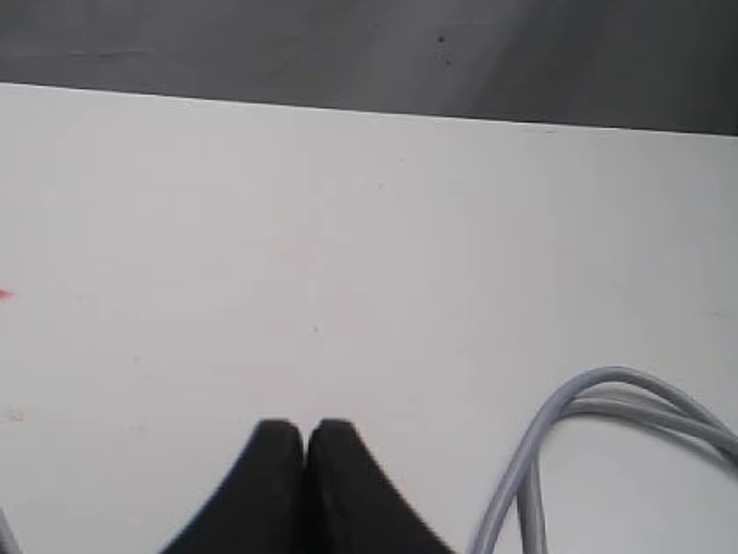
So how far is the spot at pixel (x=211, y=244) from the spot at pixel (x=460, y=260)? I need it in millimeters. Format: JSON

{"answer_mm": 150}

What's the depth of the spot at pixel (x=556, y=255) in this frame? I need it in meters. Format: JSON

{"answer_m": 0.538}

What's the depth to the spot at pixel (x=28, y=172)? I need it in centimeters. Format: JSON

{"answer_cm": 57.1}

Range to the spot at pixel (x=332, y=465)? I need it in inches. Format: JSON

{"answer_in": 4.0}

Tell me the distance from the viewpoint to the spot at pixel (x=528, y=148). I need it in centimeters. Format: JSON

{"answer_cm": 67.5}

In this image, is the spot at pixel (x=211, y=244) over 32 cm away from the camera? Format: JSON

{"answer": true}

